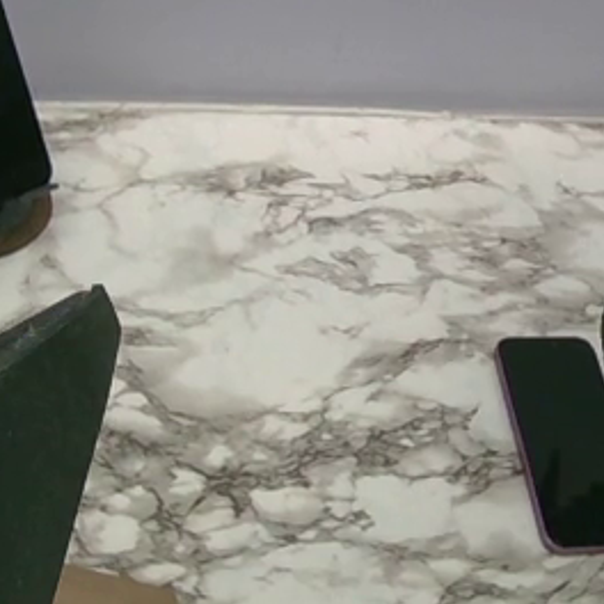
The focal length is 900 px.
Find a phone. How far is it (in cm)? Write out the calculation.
Location: (554, 385)
Opposite edges: (542, 340), (595, 551)
Span in the image = sqrt((595 - 542)^2 + (551 - 340)^2) = 218 px
True span: about 14.3 cm
Distance = focal length * true span / span in the image = 900 * 14.3 / 218 = 59.0 cm
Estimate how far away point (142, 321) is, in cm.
56.2
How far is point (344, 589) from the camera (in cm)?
46.9
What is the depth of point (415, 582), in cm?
48.0
